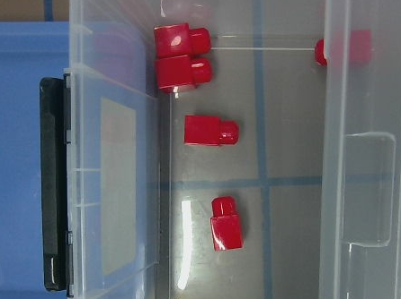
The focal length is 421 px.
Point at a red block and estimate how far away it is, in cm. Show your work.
Location: (211, 130)
Opposite edges: (184, 130), (239, 130)
Span in pixels = 239 - 184 = 55 px
Actual span ~ 5.8 cm
Distance from the camera = focal length * actual span / span in pixels = 421 * 5.8 / 55 = 44.4 cm
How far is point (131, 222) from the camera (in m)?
0.408
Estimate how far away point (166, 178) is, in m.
0.476
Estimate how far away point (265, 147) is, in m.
0.466
